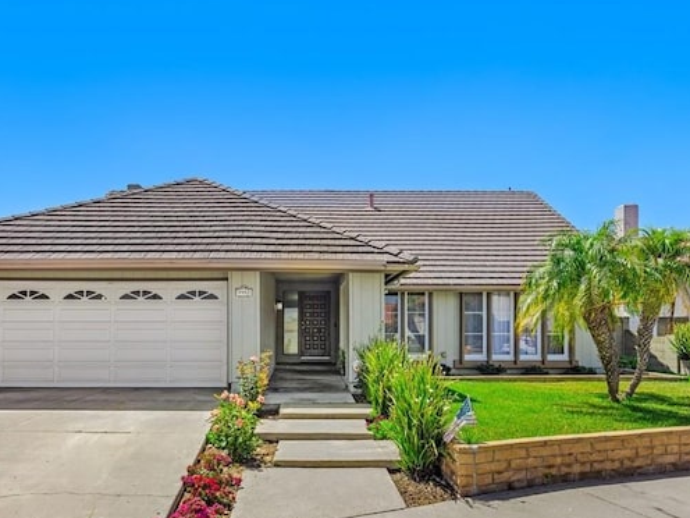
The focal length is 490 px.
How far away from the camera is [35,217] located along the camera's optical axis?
1095 centimetres

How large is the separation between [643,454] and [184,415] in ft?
21.5

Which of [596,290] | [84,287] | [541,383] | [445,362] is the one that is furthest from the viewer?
[445,362]

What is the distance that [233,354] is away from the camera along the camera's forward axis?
32.7ft

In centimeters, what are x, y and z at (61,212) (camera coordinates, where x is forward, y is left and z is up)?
(1125, 672, 110)

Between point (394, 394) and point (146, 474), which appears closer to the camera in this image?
point (146, 474)

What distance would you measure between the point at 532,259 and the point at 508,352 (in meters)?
3.20

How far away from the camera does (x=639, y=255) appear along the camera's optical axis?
912 centimetres

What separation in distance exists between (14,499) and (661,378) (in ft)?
47.8

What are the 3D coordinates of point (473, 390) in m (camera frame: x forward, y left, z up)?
(10.81, -2.72, -2.81)

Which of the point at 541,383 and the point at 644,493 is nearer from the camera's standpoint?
the point at 644,493

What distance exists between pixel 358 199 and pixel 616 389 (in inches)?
493

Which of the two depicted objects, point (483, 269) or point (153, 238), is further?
point (483, 269)

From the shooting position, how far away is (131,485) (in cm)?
526

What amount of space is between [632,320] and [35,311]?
57.4 feet

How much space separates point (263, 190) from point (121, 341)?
11580 mm

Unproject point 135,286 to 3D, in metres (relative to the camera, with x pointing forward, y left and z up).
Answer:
(10.42, 4.55, -0.59)

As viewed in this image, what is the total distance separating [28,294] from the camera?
10.3 m

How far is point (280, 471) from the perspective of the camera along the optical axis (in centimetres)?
608

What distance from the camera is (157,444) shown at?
6.49 m

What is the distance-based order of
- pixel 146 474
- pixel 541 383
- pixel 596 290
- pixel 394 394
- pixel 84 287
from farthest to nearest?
1. pixel 541 383
2. pixel 84 287
3. pixel 596 290
4. pixel 394 394
5. pixel 146 474

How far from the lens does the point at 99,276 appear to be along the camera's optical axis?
10359 mm

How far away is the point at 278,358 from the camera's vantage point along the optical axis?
16.4 metres
